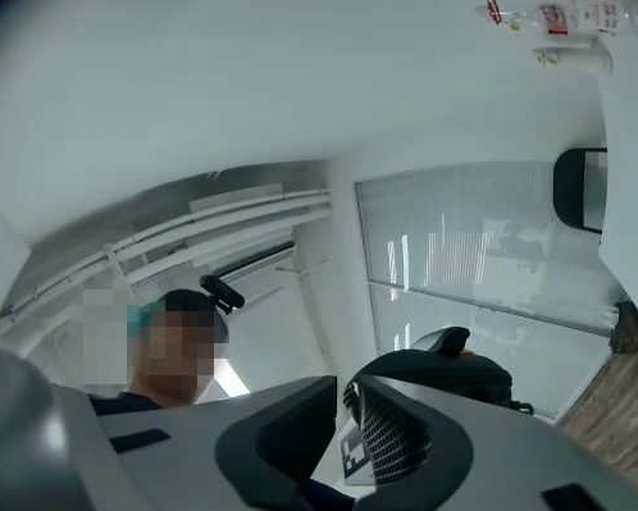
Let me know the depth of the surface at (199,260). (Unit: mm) I'd say 1518 mm.
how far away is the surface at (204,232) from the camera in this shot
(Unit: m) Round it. Roughly 1.52 m.
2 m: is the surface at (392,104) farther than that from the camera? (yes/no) No.
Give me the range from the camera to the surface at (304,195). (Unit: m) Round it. It's 2.03 m away.
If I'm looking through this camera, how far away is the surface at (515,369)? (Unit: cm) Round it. About 103 cm from the camera.
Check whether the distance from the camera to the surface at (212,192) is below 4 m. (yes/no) Yes.
